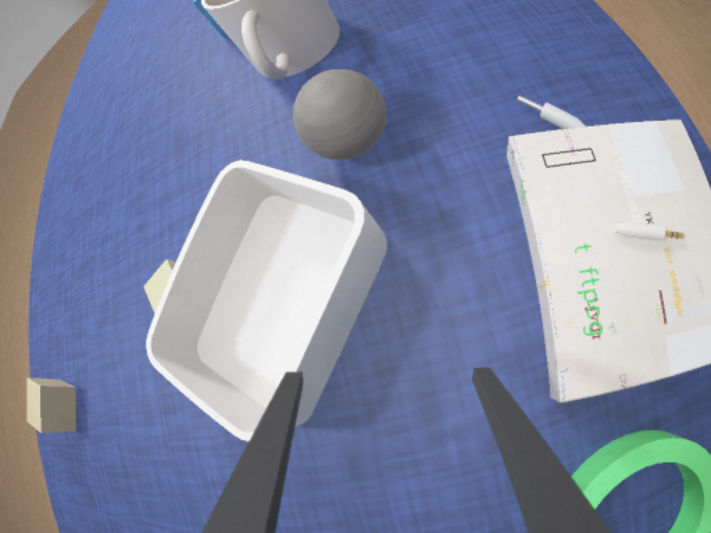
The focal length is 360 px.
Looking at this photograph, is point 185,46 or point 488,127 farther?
point 185,46

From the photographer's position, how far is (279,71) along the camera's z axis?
228 millimetres

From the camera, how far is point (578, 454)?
147 mm

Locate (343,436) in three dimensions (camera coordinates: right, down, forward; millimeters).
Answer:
(-7, 96, 190)

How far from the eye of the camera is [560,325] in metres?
0.148

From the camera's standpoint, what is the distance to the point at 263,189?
0.228 metres

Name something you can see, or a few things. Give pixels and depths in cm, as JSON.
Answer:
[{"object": "mug", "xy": [278, 32], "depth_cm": 22.2}, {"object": "tray", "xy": [264, 292], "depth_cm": 22.3}, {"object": "plug", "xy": [645, 231], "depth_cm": 13.6}, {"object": "ball", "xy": [339, 114], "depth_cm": 18.0}, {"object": "block", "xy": [50, 405], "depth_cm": 24.3}, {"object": "box", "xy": [606, 275], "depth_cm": 14.5}]

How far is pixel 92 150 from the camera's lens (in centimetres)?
36.0

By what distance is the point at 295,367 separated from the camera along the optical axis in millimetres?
159

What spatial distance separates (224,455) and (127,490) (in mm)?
133

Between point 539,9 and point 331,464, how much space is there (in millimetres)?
361

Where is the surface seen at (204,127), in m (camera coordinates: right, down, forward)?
(-0.134, -0.124, 0.287)

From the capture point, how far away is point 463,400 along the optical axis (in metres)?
0.175

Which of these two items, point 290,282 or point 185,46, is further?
point 185,46

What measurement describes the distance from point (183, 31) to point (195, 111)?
180 mm

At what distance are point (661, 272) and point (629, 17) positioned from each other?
1351 mm

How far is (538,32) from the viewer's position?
0.209 meters
